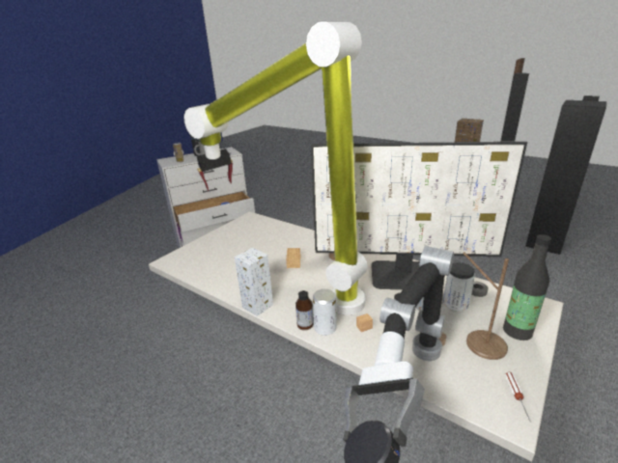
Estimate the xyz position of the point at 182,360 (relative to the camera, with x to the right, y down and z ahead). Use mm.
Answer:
(-654, 664, 1929)

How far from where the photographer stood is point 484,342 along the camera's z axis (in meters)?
1.005

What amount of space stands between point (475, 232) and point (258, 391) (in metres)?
1.194

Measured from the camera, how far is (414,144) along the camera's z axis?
109.9 centimetres

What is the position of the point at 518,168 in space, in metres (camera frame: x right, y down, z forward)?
(0.612, -0.185, 1.096)

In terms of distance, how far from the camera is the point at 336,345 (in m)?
1.037

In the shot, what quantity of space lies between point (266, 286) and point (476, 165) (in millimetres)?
726

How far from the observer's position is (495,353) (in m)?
0.970

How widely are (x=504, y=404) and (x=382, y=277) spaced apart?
1.768 feet

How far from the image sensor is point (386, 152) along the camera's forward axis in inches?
44.07

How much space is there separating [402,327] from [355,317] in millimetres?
391

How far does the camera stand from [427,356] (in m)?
0.964

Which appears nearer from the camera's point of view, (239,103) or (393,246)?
(239,103)

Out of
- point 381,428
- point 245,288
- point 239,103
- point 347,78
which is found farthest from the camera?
point 245,288

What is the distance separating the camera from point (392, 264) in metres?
1.367

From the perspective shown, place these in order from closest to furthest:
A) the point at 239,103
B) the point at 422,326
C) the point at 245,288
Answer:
1. the point at 422,326
2. the point at 239,103
3. the point at 245,288

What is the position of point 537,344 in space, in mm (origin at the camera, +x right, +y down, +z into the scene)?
(615, 306, 1009)

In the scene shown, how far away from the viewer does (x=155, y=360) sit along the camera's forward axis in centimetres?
193.7

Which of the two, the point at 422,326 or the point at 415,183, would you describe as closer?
the point at 422,326

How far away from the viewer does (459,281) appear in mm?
1088

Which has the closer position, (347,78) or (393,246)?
(347,78)

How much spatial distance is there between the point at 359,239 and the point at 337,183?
33.4 centimetres

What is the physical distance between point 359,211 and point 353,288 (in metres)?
0.254
